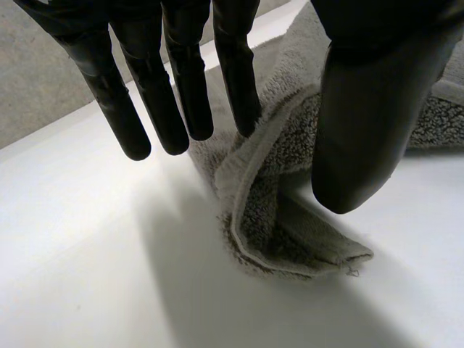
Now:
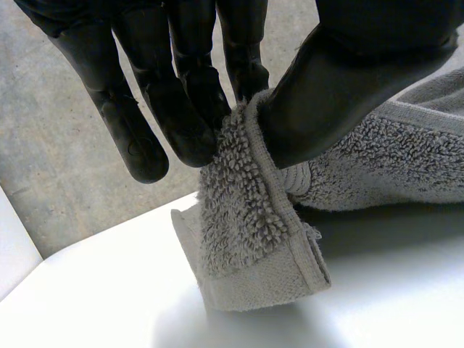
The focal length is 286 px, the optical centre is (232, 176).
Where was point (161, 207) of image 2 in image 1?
[53, 123]
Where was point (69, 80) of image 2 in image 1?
out of view
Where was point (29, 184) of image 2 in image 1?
out of view
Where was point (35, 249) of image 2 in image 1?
out of view
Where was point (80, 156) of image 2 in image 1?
out of view
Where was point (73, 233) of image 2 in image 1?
out of view
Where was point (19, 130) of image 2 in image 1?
out of view
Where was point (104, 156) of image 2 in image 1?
out of view
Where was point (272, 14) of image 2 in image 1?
out of view
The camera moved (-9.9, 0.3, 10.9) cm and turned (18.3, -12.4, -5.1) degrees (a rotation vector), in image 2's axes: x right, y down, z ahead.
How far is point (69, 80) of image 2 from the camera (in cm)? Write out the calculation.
In image 1: out of view, so can't triangulate
Depth by eye ~ 53.5 cm
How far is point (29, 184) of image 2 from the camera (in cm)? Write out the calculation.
In image 1: out of view, so can't triangulate
Depth by eye ~ 54.5 cm
